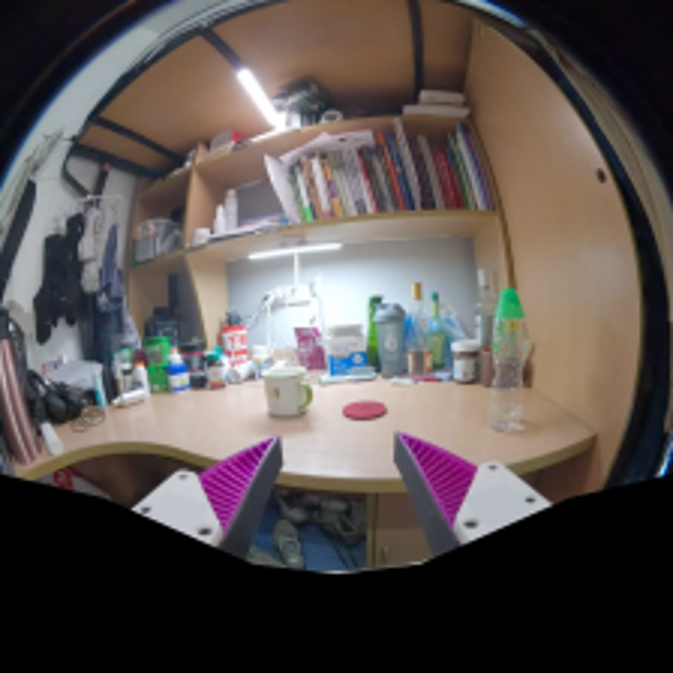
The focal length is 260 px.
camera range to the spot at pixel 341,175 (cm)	67.8
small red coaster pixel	365,410
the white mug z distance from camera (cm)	51.2
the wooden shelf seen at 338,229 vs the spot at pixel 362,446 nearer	spot at pixel 362,446
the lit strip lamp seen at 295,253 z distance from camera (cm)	82.7
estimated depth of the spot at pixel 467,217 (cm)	61.0
